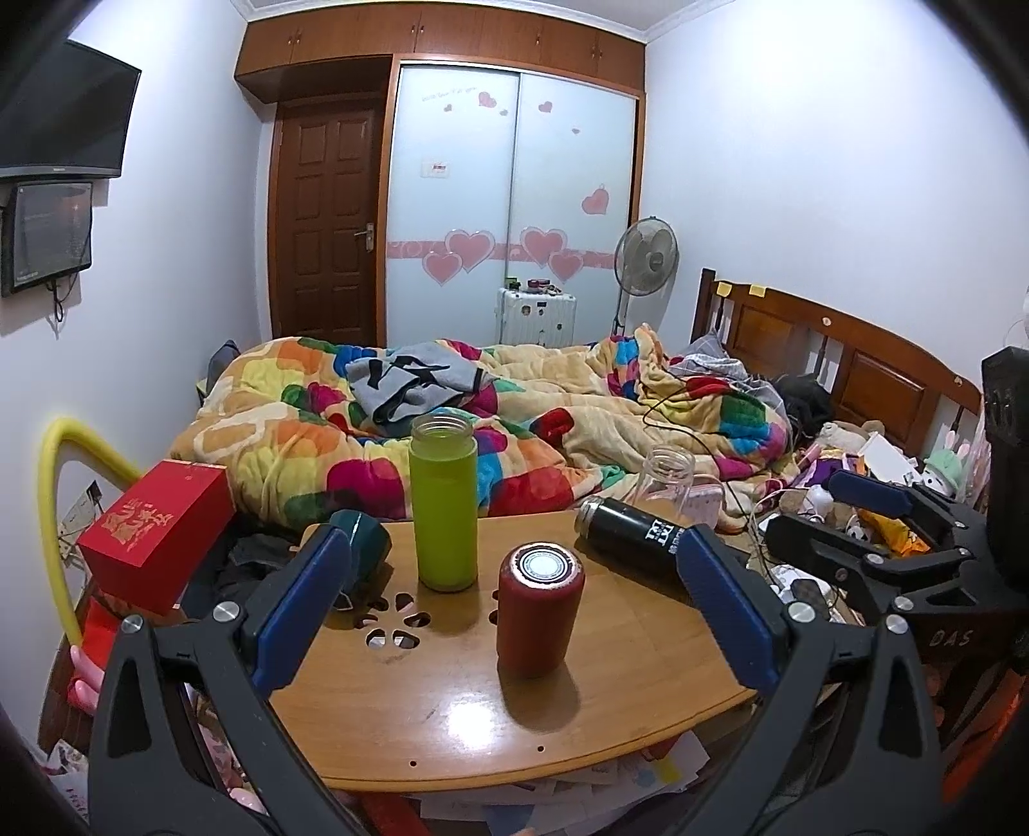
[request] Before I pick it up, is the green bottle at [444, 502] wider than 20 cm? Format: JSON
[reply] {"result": false}
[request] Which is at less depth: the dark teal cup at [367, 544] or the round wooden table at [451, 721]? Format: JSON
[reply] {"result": "round wooden table"}
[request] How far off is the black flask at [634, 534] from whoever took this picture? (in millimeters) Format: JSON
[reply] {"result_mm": 413}
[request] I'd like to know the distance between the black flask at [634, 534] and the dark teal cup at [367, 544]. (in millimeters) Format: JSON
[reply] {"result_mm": 285}
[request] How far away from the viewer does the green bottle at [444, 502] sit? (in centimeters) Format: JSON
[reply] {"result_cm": 34.0}
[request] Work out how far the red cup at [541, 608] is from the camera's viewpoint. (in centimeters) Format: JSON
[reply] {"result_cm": 24.3}
